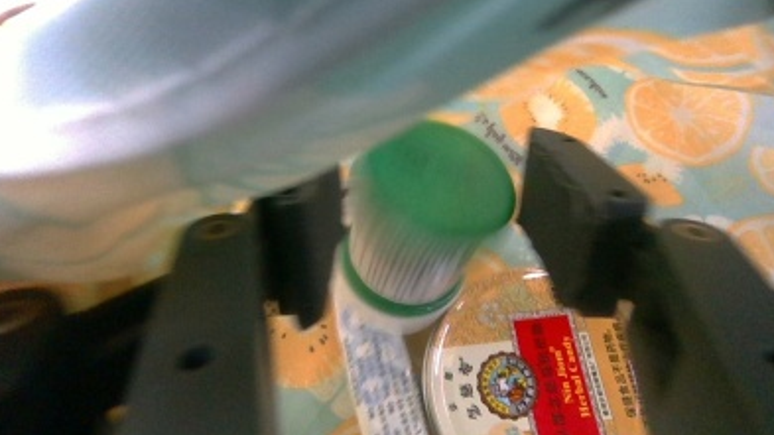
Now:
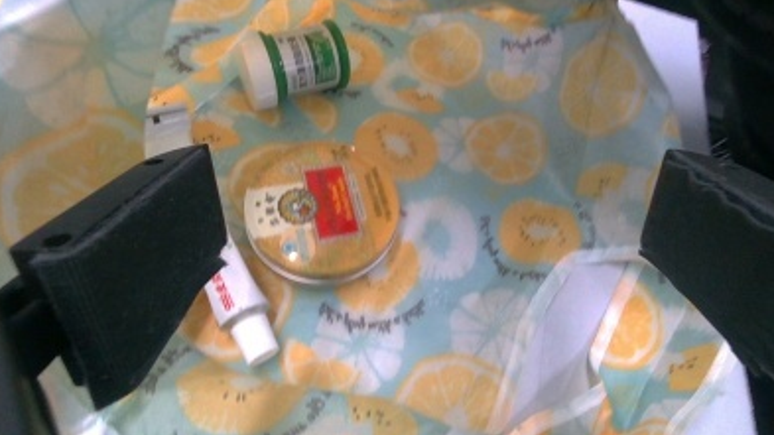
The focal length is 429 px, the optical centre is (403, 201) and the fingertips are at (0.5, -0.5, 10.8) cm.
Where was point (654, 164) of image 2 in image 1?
out of view
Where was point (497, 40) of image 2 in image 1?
out of view
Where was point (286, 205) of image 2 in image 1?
[490, 382]
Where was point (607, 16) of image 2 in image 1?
out of view
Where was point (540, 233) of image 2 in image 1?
out of view
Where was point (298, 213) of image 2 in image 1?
[508, 398]
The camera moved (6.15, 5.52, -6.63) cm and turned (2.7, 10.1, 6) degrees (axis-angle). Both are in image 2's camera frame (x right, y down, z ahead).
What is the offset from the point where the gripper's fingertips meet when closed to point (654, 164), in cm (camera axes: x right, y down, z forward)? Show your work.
Match in image 1: out of view, so can't triangulate
Depth by eye ~ 21.0 cm
Right of the camera = (x - centre x) * depth / focal length = (654 - 403) * 21.0 / 429 = 12.3 cm
Down from the camera = (y - centre y) * depth / focal length = (164 - 201) * 21.0 / 429 = -1.8 cm
From the fingertips = (right, down, depth) - fingertips = (12.3, -1.8, 21.0) - (0.5, -0.5, 10.8) = (11.8, -1.3, 10.2) cm
If I closed now, would that point be between the fingertips? no
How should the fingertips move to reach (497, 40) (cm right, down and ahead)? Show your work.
Match in image 1: out of view, so can't triangulate
Depth by eye ~ 27.2 cm
Right of the camera = (x - centre x) * depth / focal length = (497 - 403) * 27.2 / 429 = 6.0 cm
Down from the camera = (y - centre y) * depth / focal length = (40 - 201) * 27.2 / 429 = -10.2 cm
From the fingertips = (right, down, depth) - fingertips = (6.0, -10.2, 27.2) - (0.5, -0.5, 10.8) = (5.5, -9.7, 16.4) cm
If I closed now, would that point be between the fingertips? no
